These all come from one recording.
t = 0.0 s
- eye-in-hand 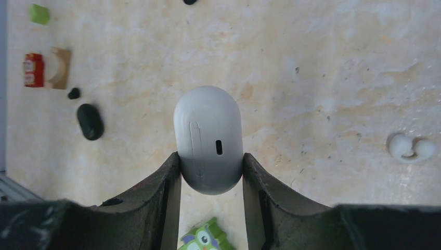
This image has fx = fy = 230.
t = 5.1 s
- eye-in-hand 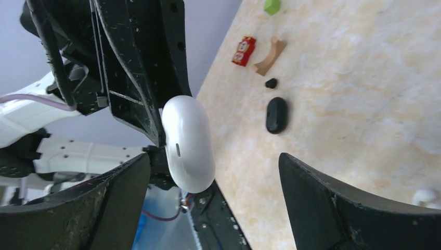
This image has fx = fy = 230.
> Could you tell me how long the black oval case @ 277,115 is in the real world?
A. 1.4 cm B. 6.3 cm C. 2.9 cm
B.
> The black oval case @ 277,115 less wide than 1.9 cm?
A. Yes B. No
B.
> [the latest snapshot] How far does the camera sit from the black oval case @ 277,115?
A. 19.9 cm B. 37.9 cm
B.
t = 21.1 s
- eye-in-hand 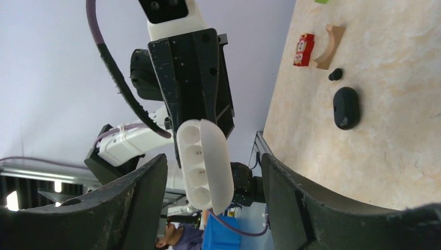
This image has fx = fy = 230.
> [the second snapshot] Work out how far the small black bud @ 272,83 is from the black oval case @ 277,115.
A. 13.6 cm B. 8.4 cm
B.
